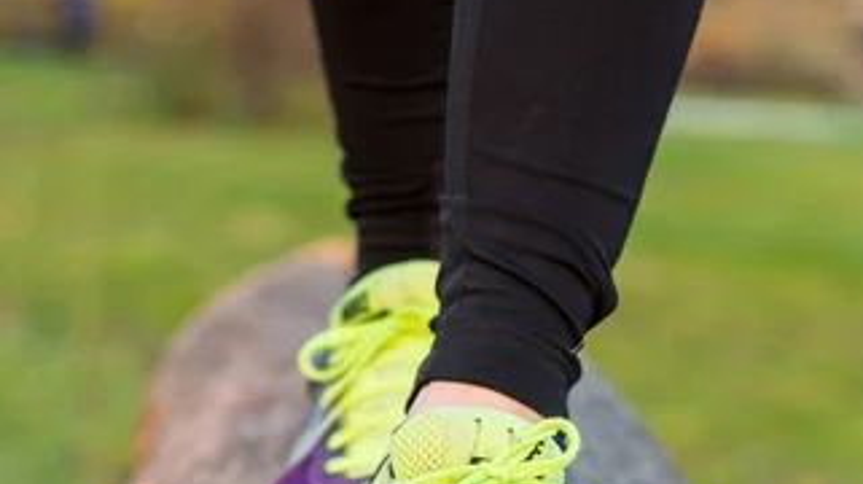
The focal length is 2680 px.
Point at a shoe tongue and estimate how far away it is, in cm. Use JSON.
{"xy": [453, 439], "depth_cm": 93.0}
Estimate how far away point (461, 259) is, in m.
0.941
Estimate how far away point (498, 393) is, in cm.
94.6
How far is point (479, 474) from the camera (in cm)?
91.8
